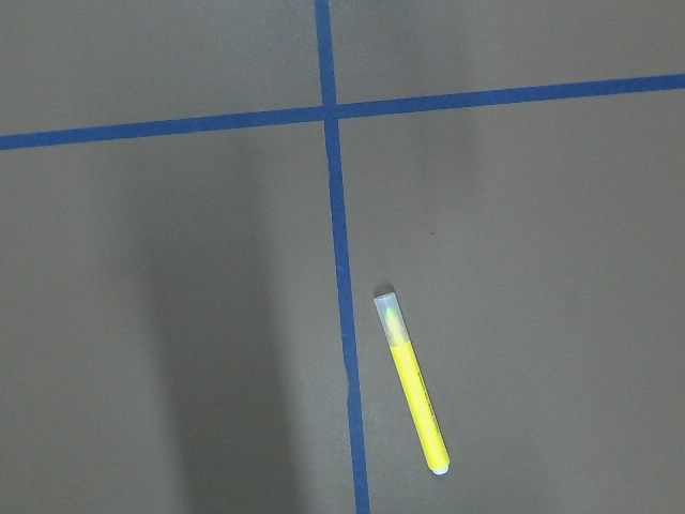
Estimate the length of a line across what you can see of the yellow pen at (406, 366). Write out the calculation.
Physical span ≈ 14.0 cm
Opposite edges: (383, 294), (442, 473)
Span in the image = sqrt((442 - 383)^2 + (473 - 294)^2) = 188 px
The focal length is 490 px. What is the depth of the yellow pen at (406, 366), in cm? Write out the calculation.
Distance = focal length * physical span / span in the image = 490 * 14.0 / 188 = 36.5 cm
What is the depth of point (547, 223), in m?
0.352
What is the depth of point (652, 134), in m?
0.347
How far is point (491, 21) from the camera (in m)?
0.343
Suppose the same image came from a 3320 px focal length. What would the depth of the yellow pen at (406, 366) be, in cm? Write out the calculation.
Distance = focal length * physical span / span in the image = 3320 * 14.0 / 188 = 247.2 cm
